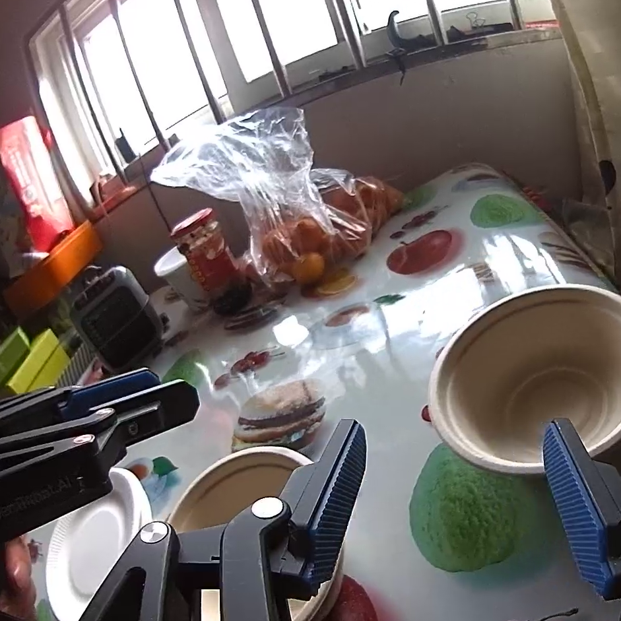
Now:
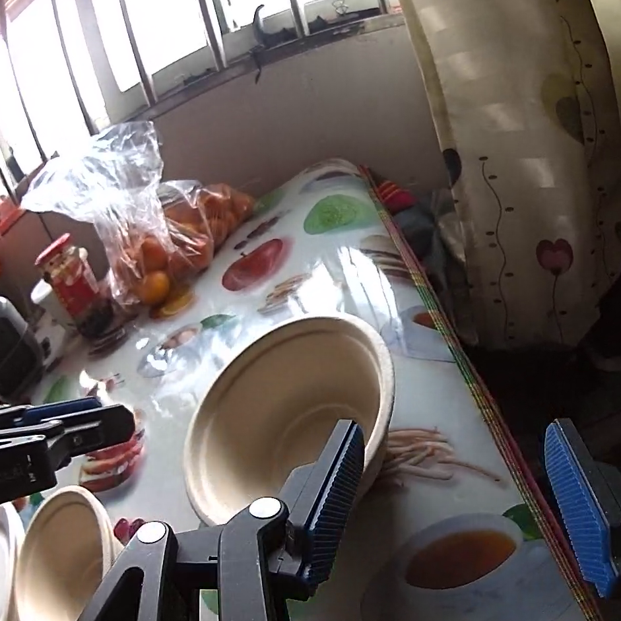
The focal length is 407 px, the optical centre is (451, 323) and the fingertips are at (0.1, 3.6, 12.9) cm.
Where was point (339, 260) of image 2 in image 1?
[522, 251]
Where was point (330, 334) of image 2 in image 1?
[577, 304]
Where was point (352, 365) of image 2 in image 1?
[592, 334]
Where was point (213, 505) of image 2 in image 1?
[481, 454]
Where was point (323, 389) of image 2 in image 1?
[552, 356]
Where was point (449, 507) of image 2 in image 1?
out of view
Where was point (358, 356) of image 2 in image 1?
[607, 326]
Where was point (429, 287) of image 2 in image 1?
[609, 280]
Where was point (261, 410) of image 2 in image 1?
[494, 373]
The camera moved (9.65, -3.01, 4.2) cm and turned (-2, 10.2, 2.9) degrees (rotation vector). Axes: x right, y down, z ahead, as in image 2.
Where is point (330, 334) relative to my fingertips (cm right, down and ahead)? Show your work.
Same point in image 1: (577, 304)
Lens distortion: small
Without the rotation = (577, 304) rotated by (2, -10.2, -2.9) degrees = (500, 286)
Parallax in x = 500 - 330 = 170 px
Pixels from centre = 500 - 451 = 49 px
Depth = (focal length * move right - pixels from centre * move ahead) / parallax = (407 * 9.65 - 49 * 4.2) / 170 = (3927.55 - 205.8) / 170 = 3721.75 / 170 = 21.9 cm
Right of the camera ≈ -6.7 cm
Down from the camera ≈ 0.6 cm
From the fingertips = (right, down, depth) - fingertips = (-6.7, 0.6, 21.9) - (0.1, 3.6, 12.9) = (-6.8, -3.0, 9.0) cm
Between the fingers? no
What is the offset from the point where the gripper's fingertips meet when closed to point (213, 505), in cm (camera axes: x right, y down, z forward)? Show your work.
Same point in image 1: (481, 454)
Lens distortion: too large to triangulate
Depth ≈ 15.8 cm
Right of the camera ≈ -11.5 cm
Down from the camera ≈ 8.8 cm
From the fingertips = (right, down, depth) - fingertips = (-11.5, 8.8, 15.8) - (0.1, 3.6, 12.9) = (-11.6, 5.2, 2.9) cm
Between the fingers? no
